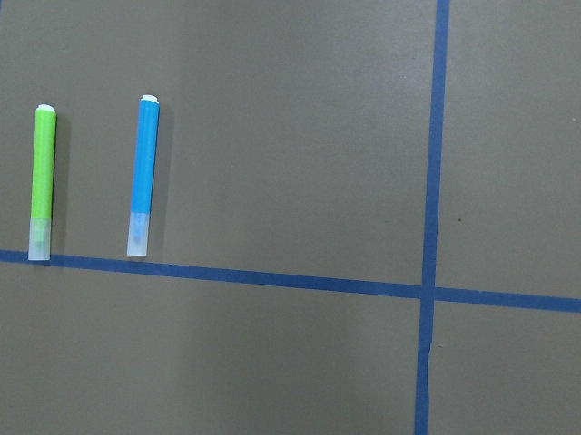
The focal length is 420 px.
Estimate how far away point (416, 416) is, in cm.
31.0
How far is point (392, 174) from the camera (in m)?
0.330
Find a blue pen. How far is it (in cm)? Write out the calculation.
Position in the image: (148, 104)
Opposite edges: (136, 254), (150, 95)
Apparent size = √((150 − 136)² + (254 − 95)²) = 160 px
Physical size ≈ 13.2 cm
Depth = focal length × physical size / apparent size = 420 × 13.2 / 160 = 34.6 cm
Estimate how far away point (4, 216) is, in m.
0.364
